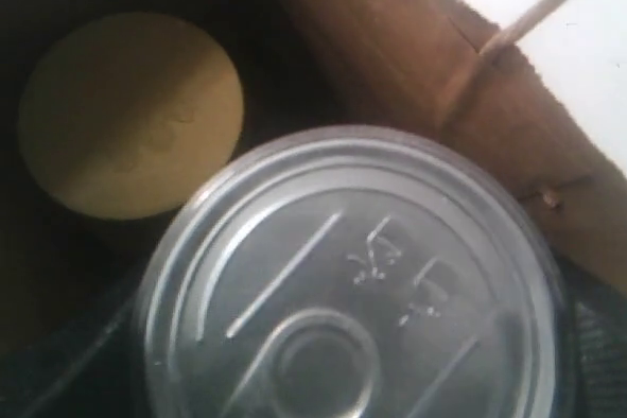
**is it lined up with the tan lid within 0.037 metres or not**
No

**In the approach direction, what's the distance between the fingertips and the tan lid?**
Approx. 0.101 metres.

